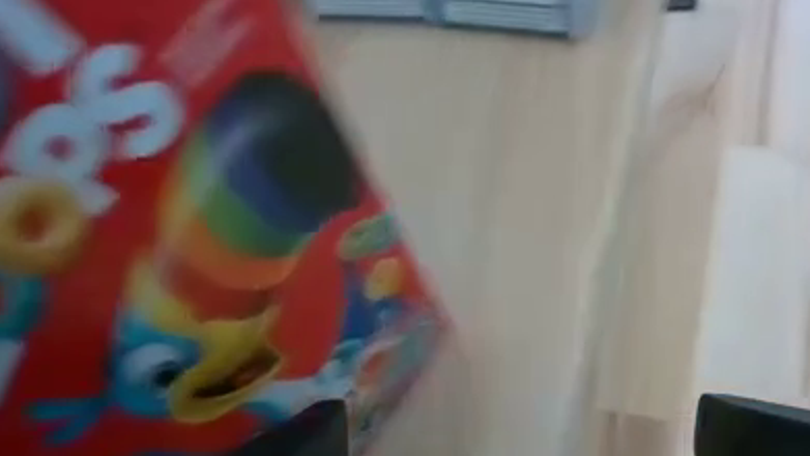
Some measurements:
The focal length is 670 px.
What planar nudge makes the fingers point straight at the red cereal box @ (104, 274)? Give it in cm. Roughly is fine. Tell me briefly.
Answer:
5 centimeters left and 3 centimeters up, then it's aligned.
